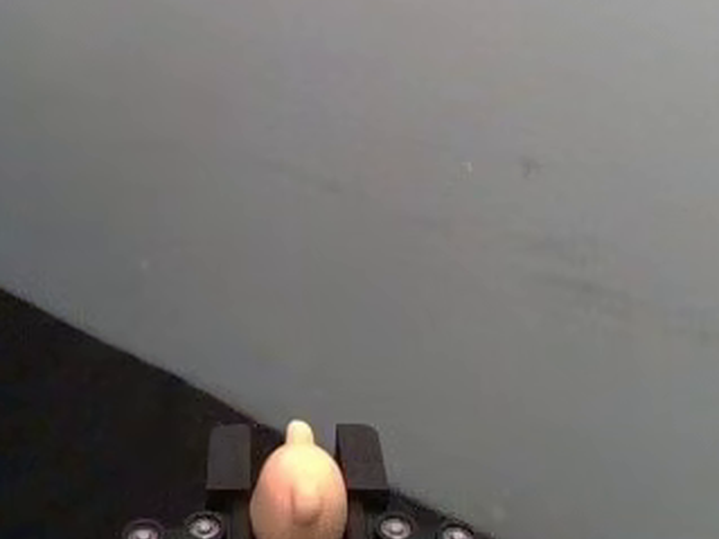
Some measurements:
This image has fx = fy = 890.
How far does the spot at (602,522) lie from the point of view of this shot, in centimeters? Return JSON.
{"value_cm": 50.9}
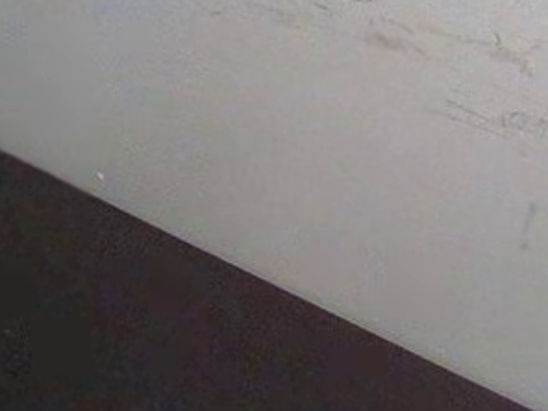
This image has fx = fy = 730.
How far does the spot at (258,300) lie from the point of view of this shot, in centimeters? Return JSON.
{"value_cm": 43.3}
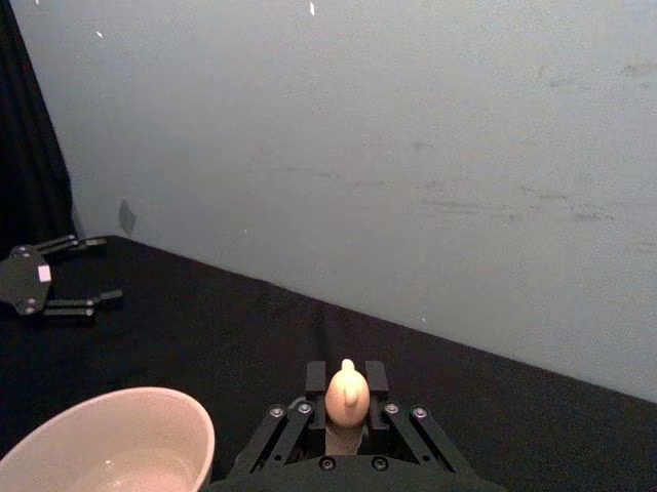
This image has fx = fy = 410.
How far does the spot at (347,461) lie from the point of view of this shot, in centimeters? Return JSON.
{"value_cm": 9.8}
